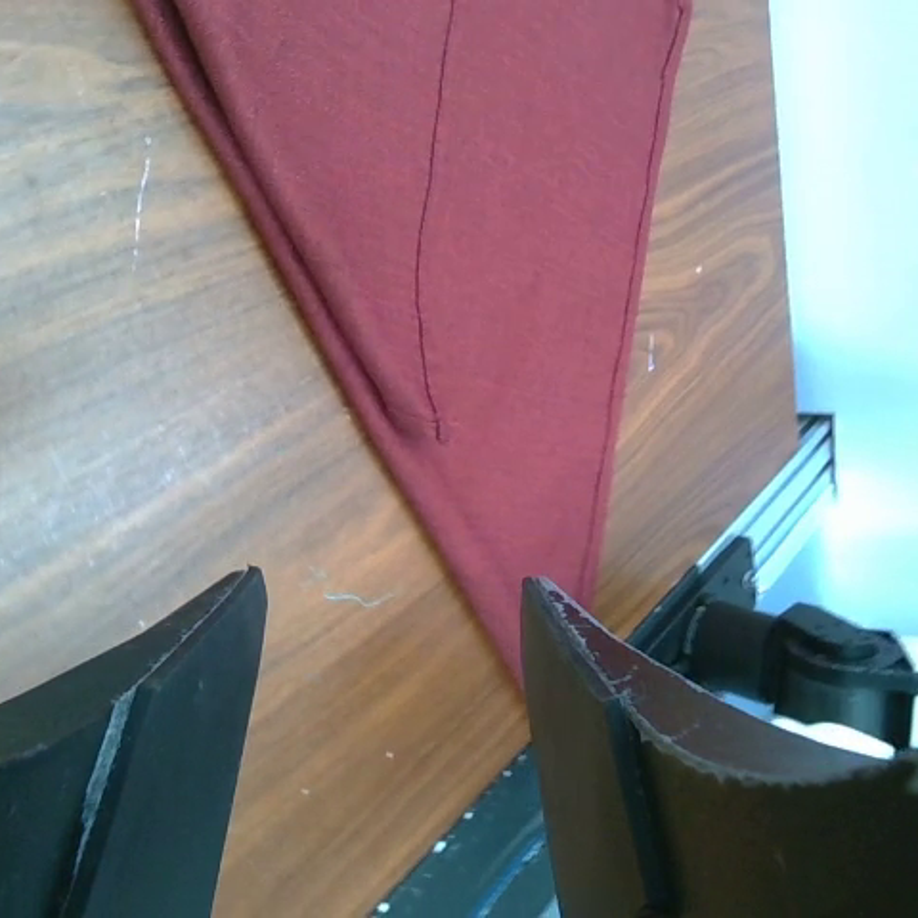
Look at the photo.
Say whether the arm needs to shift left or right to align with the fabric located at x=438, y=161.
=> right
How much more must the gripper move forward for its fingers to be level with the fabric located at x=438, y=161? Use centimetres. A rough figure will do. Number only.
=> 25
